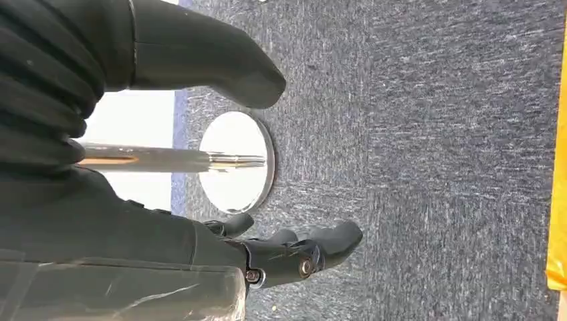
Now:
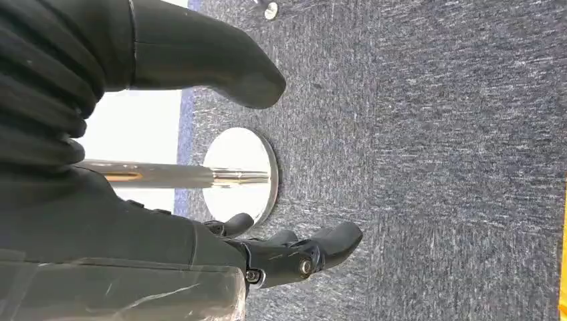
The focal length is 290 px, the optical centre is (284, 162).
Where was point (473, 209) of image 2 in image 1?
[466, 183]
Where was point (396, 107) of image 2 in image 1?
[390, 85]
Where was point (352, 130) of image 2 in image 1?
[346, 110]
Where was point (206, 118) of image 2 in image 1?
[201, 104]
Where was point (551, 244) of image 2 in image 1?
[539, 213]
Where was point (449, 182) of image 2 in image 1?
[442, 157]
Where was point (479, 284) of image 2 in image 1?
[471, 254]
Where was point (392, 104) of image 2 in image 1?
[386, 83]
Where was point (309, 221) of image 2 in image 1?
[306, 201]
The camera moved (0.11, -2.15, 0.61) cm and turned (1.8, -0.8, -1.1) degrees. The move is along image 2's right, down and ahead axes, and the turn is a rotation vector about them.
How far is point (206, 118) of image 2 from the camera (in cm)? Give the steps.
Same point in image 1: (201, 104)
Lens distortion: small
Corrected for the turn = (201, 104) rotated by (-1.8, 0.8, 1.1) degrees = (207, 112)
Parallax in y = 112 − 118 = -6 px, too small to triangulate
Estimated depth ≈ 98.7 cm
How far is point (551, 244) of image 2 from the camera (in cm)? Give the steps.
Same point in image 1: (539, 213)
Lens distortion: small
Corrected for the turn = (539, 213) rotated by (-1.8, 0.8, 1.1) degrees = (547, 228)
Parallax in y = 228 − 244 = -16 px
Pixels from centre = 228 − 162 = 66 px
Depth = (focal length × move down − pixels from centre × move ahead) / parallax = (290 × (-2.15) − 66 × 0.61) / (-16) = (-623.5 − 40.26) / (-16) = -663.76 / (-16) = 41.5 cm
